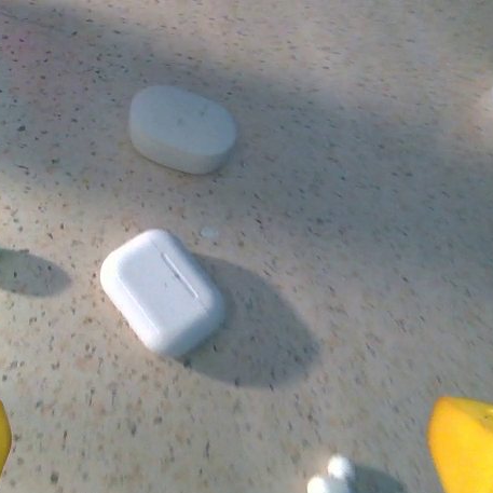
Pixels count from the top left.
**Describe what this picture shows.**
Two white rounded objects lie on a speckled surface, with a small white item at the bottom edge and yellow gripper fingers at the lower corners.

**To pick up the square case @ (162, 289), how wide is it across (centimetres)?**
Probably around 5.9 cm.

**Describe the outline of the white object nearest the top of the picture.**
It is a rounded oval.

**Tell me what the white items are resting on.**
They are resting on a pale, speckled surface.

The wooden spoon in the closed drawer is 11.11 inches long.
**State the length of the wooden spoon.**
The wooden spoon is 11.11 inches long.

